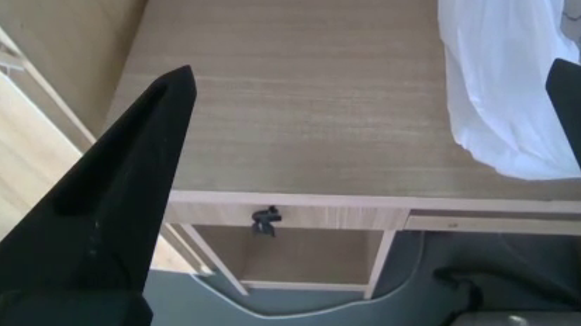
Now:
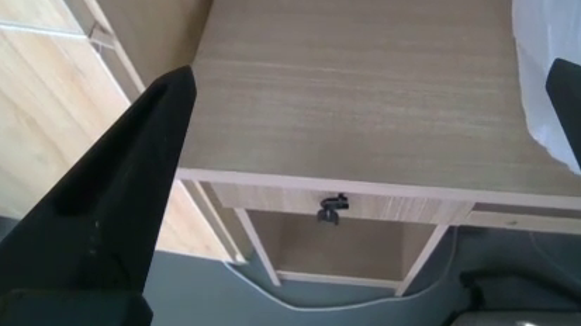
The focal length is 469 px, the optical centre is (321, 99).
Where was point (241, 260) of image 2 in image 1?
[207, 271]
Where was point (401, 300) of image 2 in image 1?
[371, 302]
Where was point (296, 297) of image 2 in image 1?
[264, 305]
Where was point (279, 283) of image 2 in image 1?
[246, 292]
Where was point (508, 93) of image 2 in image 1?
[438, 96]
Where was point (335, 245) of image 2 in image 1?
[300, 251]
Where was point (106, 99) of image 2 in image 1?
[26, 120]
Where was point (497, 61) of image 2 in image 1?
[428, 63]
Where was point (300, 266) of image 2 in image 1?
[265, 275]
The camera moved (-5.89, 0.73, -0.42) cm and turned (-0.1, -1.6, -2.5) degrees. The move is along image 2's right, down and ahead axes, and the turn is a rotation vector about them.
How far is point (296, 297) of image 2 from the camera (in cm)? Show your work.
Same point in image 1: (264, 305)
Lens distortion: small
Corrected for the turn = (264, 305) rotated by (0.1, 1.6, 2.5) degrees = (268, 301)
Shift in x = 268 - 296 = -28 px
Pixels from centre = 268 - 321 = -53 px
Depth = (focal length * move right - pixels from centre * move ahead) / shift = (469 * (-5.89) - (-53) * (-0.42)) / (-28) = (-2762.41 - 22.26) / (-28) = -2784.67 / (-28) = 99.5 cm
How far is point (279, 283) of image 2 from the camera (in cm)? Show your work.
Same point in image 1: (246, 292)
Lens distortion: small
Corrected for the turn = (246, 292) rotated by (0.1, 1.6, 2.5) degrees = (251, 287)
Shift in x = 251 - 279 = -28 px
Pixels from centre = 251 - 321 = -70 px
Depth = (focal length * move right - pixels from centre * move ahead) / shift = (469 * (-5.89) - (-70) * (-0.42)) / (-28) = (-2762.41 - 29.4) / (-28) = -2791.81 / (-28) = 99.7 cm
